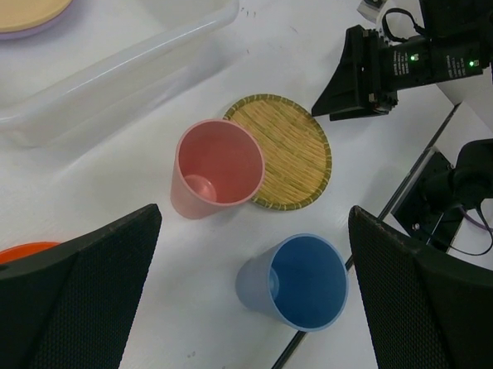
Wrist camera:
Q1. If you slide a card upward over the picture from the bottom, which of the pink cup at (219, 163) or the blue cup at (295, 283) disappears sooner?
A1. the blue cup

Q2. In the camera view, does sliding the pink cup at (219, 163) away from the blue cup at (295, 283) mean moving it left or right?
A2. left

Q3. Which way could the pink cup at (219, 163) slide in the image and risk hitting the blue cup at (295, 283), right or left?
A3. right

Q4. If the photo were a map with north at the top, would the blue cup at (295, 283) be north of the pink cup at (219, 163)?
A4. no

